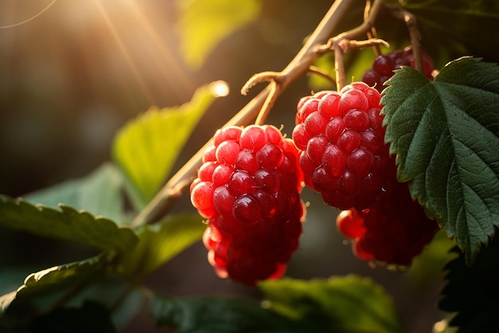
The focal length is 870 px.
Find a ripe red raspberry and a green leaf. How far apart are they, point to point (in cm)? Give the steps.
Ripe red raspberry: at (249, 202), depth ≈ 13.5 cm
Green leaf: at (450, 145), depth ≈ 13.0 cm
Gap in the image plane ≈ 3.1 cm
Depth gap = 13.5 − 13.0 = 0.5 cm
Distance = √(gap in the image plane² + depth gap²) = √(3.1² + 0.5²) = 3.1 cm
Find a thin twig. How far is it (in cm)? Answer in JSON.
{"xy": [412, 33], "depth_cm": 14.0}
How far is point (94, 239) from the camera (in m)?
0.157
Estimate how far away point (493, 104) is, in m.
0.131
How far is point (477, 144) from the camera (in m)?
0.130
